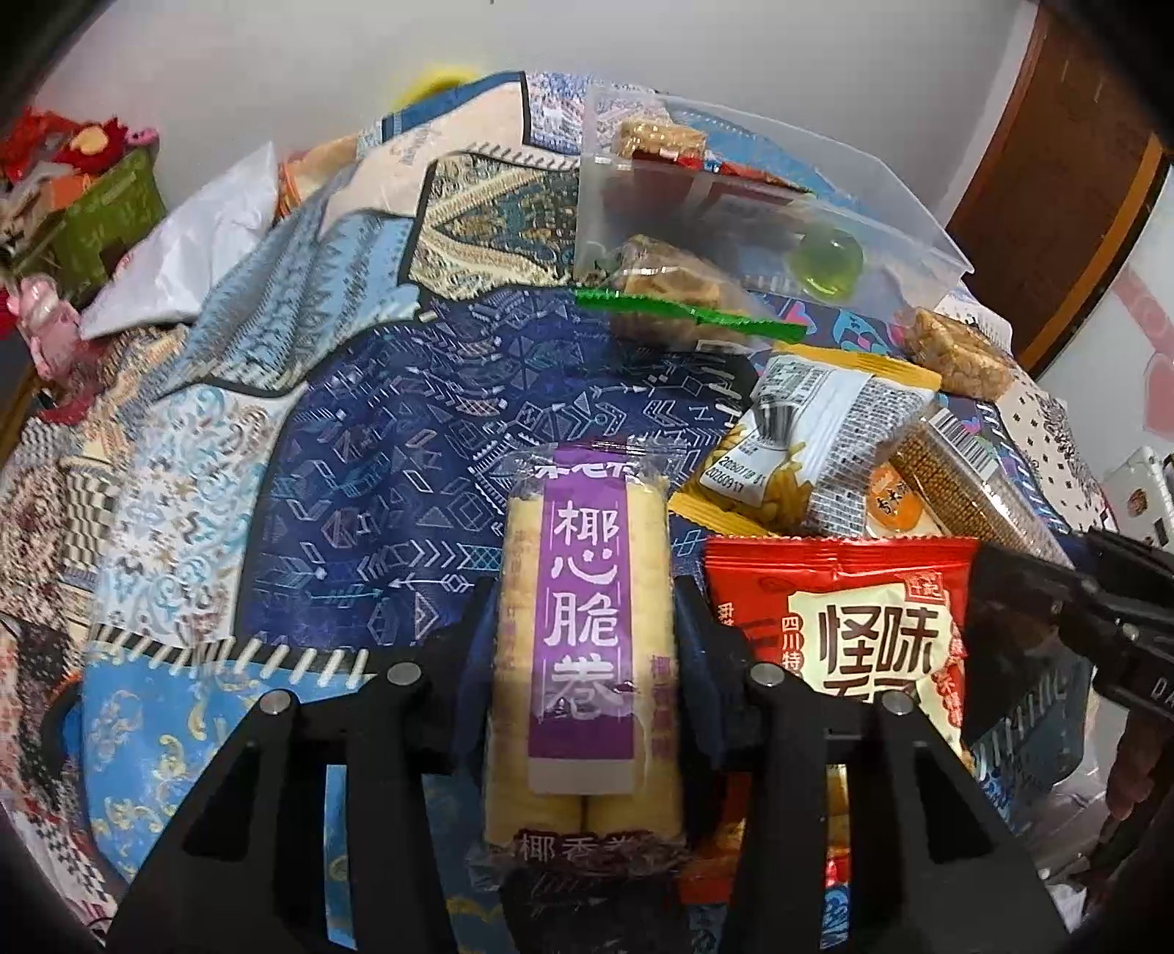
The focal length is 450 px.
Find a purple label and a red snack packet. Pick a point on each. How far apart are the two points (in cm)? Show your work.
Purple label: at (580, 677), depth ≈ 9.0 cm
Red snack packet: at (862, 617), depth ≈ 9.3 cm
Difference in the image plane ≈ 7.0 cm
Depth difference = 9.3 − 9.0 = 0.3 cm
Distance = √(difference in the image plane² + depth difference²) = √(7.0² + 0.3²) = 7.0 cm
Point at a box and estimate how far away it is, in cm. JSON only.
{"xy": [760, 233], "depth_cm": 20.0}
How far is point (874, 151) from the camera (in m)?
1.15
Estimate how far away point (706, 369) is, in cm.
18.6
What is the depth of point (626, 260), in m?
0.17
